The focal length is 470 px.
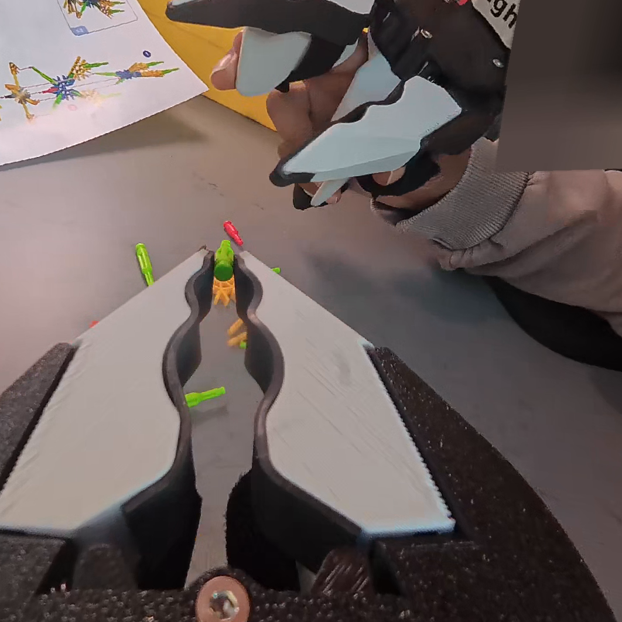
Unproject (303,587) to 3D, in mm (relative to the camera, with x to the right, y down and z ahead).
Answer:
(-5, 109, 188)

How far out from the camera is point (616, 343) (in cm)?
40.7

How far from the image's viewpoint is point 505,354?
360mm

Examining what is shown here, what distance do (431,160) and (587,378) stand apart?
0.779 ft

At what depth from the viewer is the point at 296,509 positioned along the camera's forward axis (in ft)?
0.23

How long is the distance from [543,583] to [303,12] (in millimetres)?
216

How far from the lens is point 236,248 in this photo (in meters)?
0.32

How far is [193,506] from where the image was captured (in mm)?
187

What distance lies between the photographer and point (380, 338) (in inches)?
12.42

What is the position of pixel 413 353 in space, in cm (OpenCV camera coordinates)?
(6.0, 2.7, 31.8)

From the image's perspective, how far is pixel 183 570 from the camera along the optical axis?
171mm

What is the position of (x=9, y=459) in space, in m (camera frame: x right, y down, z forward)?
(-0.047, 0.023, 0.066)

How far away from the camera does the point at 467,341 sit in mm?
351

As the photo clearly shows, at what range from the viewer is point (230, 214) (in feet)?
1.12
